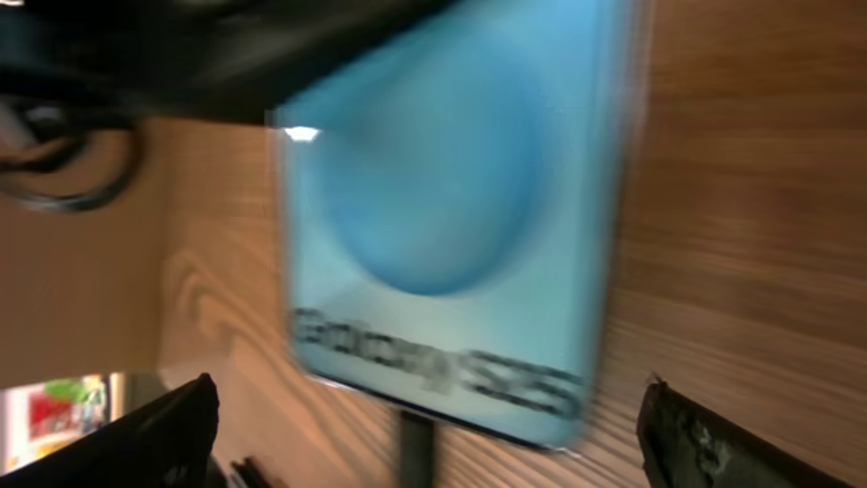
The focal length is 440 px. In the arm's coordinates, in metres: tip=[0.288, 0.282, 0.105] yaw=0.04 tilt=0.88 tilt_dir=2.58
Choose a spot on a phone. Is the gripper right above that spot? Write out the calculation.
Phone: at (453, 141)
Where the gripper would land: (428, 403)
Gap right in the picture: about 0.018 m
Gap up in the picture: about 0.051 m
Picture right, in the arm's axes = (cos(yaw), sin(yaw)) = (cos(0.04), sin(0.04)) = (0.999, 0.040)
Picture up, in the arm's axes = (-sin(yaw), cos(yaw)) = (-0.040, 0.999)
Move = gap right * picture right + gap up * picture up = 0.018 * (0.999, 0.040) + 0.051 * (-0.040, 0.999) = (0.016, 0.052) m
New position = tip + move = (0.288, 0.282) + (0.016, 0.052) = (0.304, 0.334) m
Length of the move = sqrt(0.016^2 + 0.052^2) = 0.054 m
Lined up (within 0.02 m)? 0.054 >= 0.02, so no
